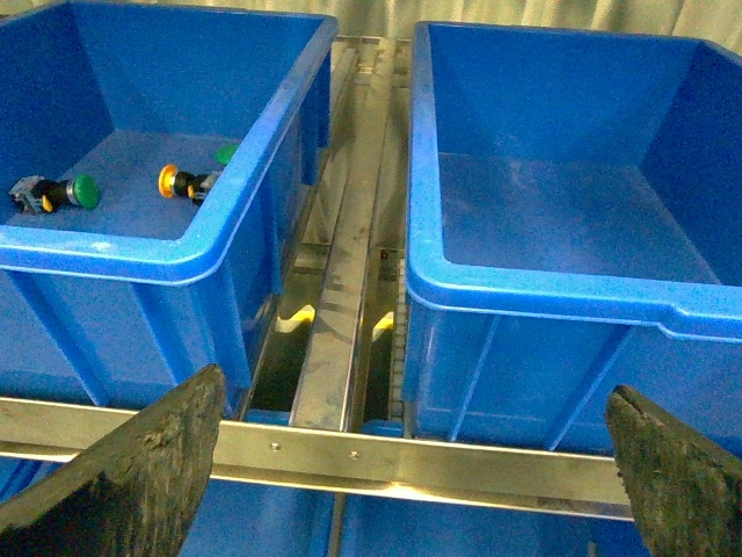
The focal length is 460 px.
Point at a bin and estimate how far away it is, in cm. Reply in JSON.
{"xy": [130, 293], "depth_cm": 23.4}
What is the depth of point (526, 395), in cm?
27.7
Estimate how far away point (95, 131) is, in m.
0.614
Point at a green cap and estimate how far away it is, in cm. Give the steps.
Pixel: (86, 192)
Edges: (78, 176), (94, 208)
Size in pixels = √((94 − 78)² + (208 − 176)²) = 36 px
Real size ≈ 3.7 cm
Distance = focal length × real size ÷ size in pixels = 460 × 3.7 ÷ 36 = 47.3 cm
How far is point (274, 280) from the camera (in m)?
0.388
